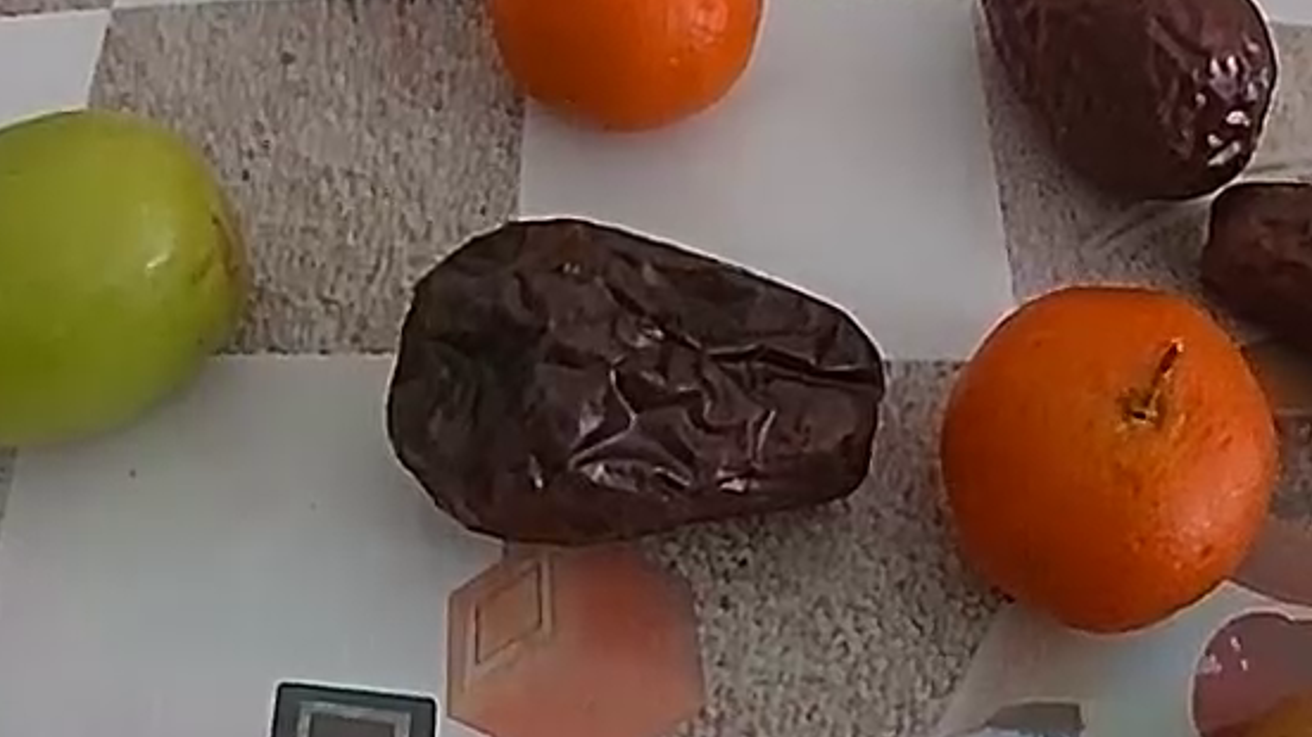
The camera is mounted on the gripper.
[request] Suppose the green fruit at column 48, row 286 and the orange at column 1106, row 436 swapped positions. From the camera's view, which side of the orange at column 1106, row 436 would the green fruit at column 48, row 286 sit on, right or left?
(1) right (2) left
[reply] (1)
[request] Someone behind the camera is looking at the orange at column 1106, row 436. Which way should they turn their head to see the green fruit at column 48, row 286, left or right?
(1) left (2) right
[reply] (1)
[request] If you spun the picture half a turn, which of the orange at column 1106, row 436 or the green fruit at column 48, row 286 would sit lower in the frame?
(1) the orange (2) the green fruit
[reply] (2)
